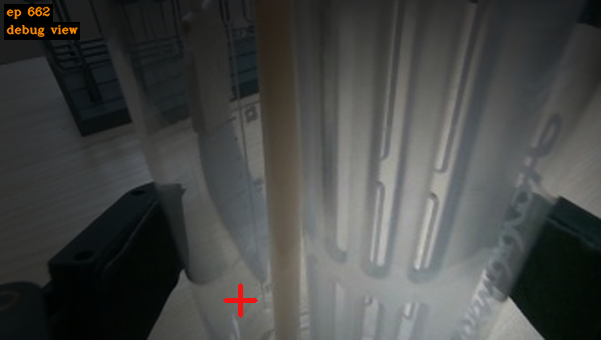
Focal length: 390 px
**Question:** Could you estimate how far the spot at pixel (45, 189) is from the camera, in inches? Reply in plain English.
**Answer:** Maybe 9.3 inches.

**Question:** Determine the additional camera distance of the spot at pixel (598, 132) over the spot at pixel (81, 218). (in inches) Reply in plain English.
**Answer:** Roughly 2.4 inches farther from the camera.

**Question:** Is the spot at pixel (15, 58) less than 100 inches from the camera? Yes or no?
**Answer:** Yes

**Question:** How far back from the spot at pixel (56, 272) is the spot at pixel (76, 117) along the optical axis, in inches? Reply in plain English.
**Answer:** My estimate is 8.6 inches.

